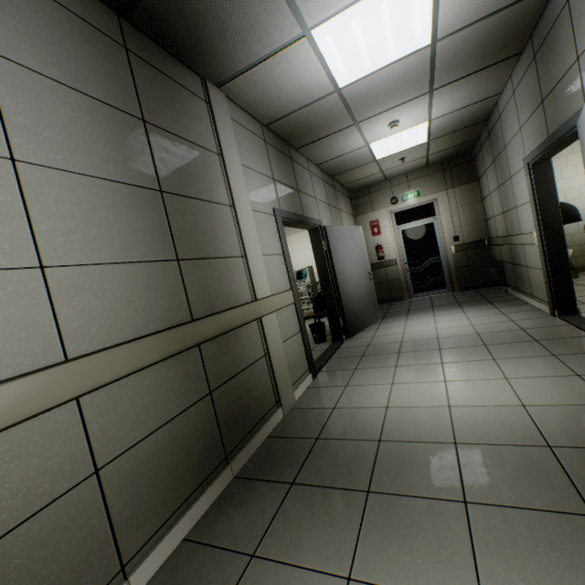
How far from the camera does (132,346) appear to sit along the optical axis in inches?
62.2

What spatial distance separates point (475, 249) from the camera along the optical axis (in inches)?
287

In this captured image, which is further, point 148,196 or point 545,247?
point 545,247

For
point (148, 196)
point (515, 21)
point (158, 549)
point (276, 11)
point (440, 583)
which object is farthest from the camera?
point (515, 21)

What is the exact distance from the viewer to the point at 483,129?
570 centimetres

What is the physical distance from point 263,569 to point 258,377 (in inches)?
55.0

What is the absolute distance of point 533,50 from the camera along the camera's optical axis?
320cm

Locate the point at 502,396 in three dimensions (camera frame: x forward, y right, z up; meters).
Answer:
(2.39, 1.71, -0.85)

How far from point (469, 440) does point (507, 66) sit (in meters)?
4.43

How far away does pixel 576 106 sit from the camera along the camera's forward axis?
8.66ft

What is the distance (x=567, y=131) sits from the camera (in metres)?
2.79

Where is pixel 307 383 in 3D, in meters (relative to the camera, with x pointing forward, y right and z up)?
(3.53, 0.18, -1.10)

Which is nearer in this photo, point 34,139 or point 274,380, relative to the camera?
point 34,139

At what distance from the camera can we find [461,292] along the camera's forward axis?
23.9ft

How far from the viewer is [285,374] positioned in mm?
3068

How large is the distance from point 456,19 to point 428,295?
629cm

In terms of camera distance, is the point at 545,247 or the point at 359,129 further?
the point at 359,129

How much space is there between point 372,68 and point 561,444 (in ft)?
11.9

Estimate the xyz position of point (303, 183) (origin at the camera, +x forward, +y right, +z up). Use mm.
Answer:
(4805, 188, 1794)

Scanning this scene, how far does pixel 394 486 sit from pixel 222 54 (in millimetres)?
3455

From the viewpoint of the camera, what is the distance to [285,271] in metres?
3.59

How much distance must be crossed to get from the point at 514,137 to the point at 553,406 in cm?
395

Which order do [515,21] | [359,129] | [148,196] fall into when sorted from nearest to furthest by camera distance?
[148,196] → [515,21] → [359,129]
